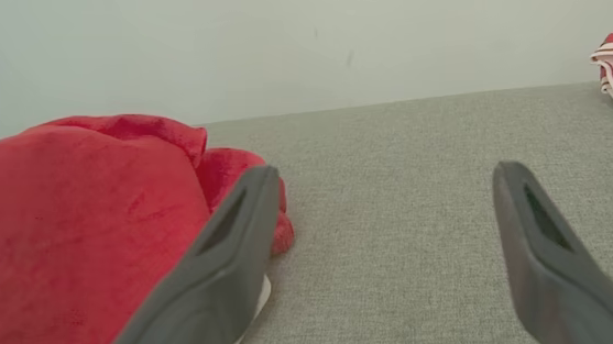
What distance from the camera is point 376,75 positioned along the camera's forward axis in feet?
2.072

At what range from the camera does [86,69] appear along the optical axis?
0.728 metres

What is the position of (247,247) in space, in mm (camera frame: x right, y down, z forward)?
(-9, 12, 92)

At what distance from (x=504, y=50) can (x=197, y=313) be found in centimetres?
57.5

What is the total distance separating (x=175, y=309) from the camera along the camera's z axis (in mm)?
80

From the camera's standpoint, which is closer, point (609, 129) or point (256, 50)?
point (609, 129)

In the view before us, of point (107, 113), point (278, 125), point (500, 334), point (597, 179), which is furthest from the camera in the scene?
point (107, 113)

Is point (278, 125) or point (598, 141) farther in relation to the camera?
point (278, 125)

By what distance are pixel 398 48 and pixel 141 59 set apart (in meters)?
0.319

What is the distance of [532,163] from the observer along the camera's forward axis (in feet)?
1.060

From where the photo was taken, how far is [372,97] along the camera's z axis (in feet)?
2.120

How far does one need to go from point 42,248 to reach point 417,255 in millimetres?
167

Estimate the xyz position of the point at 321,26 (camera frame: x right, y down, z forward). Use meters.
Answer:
(0.019, -0.169, 0.622)

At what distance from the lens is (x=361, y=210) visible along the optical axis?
323 mm

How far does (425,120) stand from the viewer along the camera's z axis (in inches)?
16.65

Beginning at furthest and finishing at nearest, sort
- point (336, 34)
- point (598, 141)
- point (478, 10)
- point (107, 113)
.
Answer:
point (107, 113) → point (336, 34) → point (478, 10) → point (598, 141)

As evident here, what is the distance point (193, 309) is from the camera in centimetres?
8.0

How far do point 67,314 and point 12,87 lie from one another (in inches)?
24.96

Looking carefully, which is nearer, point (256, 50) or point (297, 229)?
point (297, 229)

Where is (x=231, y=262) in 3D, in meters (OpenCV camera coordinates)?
(-0.011, 0.014, 0.088)

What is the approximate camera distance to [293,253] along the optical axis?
304mm

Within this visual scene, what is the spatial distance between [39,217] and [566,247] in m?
0.210
